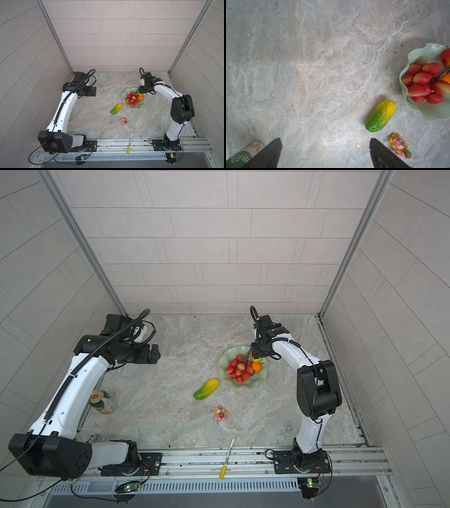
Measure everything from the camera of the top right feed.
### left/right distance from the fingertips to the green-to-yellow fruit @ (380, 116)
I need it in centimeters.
Right by 17.8 cm.

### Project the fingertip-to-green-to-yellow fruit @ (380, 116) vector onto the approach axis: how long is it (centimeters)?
16.9 cm.

